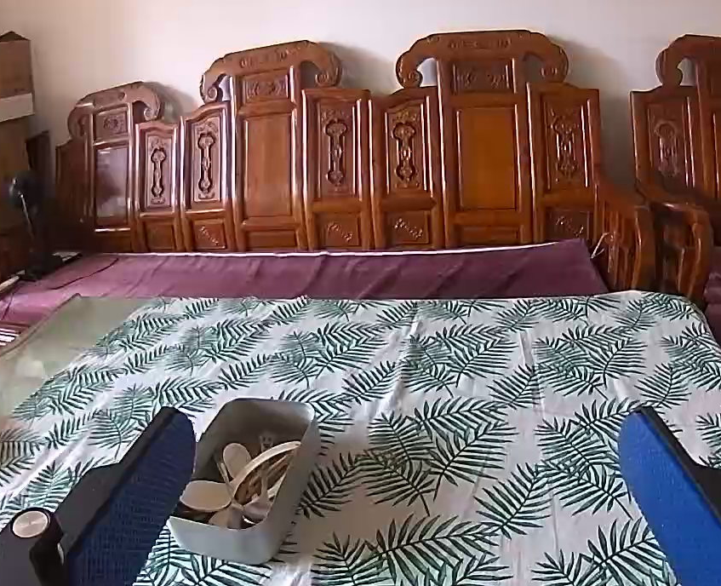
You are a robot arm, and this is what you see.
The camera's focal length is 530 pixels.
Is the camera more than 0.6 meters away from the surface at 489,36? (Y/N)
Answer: Y
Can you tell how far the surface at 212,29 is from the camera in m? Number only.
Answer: 1.64
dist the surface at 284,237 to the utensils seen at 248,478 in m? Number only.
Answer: 1.22
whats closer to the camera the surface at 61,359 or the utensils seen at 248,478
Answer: utensils seen at 248,478
